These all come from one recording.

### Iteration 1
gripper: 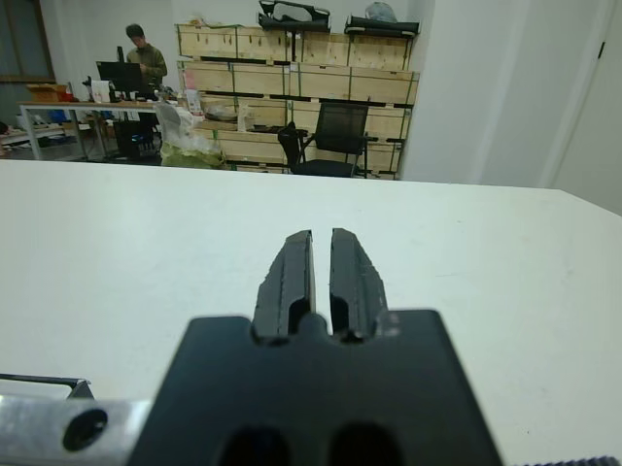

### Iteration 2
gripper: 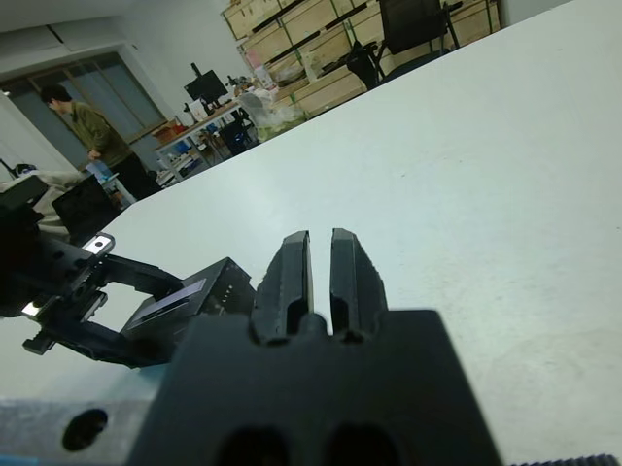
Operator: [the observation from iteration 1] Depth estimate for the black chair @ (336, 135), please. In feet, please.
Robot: 7.0 ft.
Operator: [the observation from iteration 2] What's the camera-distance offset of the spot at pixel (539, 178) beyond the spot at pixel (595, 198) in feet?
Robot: 0.1 ft.
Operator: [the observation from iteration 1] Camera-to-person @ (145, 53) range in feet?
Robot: 10.0 ft.
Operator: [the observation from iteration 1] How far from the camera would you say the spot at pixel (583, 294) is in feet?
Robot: 0.9 ft.
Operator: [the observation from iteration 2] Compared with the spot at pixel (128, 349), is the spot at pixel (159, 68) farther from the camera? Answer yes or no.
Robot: Yes.
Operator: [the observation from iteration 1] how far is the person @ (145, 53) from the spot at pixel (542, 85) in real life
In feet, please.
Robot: 12.0 ft.
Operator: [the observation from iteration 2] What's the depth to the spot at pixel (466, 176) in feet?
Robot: 0.8 ft.
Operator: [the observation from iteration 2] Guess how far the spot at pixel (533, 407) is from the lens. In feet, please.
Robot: 0.3 ft.
